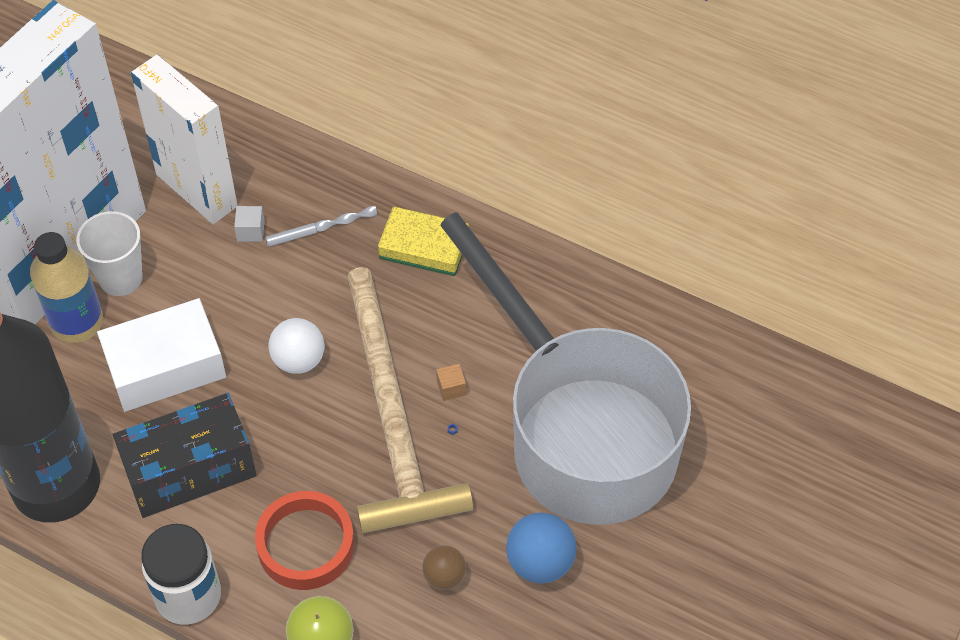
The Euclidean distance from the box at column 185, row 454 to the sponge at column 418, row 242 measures 36 cm.
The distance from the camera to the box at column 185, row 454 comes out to 166 cm.
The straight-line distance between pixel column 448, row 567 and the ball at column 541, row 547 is 9 cm.
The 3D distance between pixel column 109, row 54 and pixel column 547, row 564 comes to 84 cm.
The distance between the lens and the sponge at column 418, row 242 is 185 cm.
